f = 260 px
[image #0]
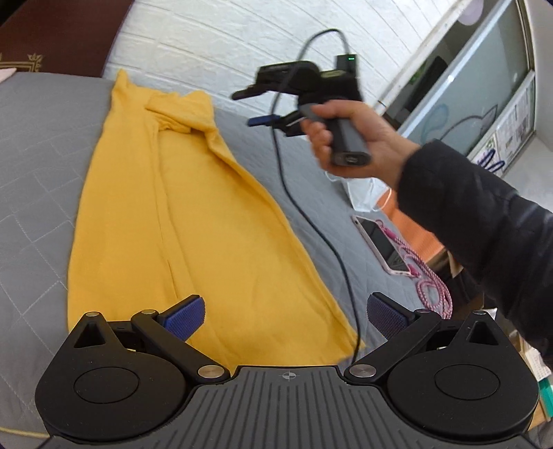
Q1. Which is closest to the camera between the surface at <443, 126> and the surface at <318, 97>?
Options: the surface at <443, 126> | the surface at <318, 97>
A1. the surface at <318, 97>

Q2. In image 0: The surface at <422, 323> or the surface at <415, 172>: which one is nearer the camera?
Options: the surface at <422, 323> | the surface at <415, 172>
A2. the surface at <422, 323>

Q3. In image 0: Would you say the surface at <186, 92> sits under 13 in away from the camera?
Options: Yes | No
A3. No

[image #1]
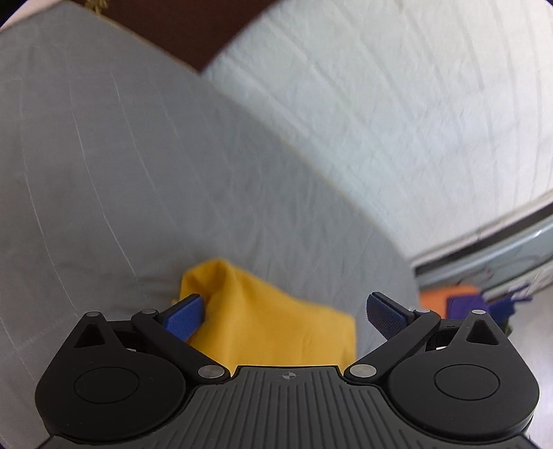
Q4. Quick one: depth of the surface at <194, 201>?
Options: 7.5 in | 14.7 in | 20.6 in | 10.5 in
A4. 7.5 in

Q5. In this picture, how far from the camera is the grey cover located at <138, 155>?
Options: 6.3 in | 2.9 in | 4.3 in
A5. 6.3 in

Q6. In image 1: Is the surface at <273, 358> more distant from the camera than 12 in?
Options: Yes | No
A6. No

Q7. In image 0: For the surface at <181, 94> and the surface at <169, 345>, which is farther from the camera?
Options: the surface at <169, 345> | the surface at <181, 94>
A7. the surface at <181, 94>

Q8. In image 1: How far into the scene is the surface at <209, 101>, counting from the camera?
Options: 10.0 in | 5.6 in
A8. 10.0 in

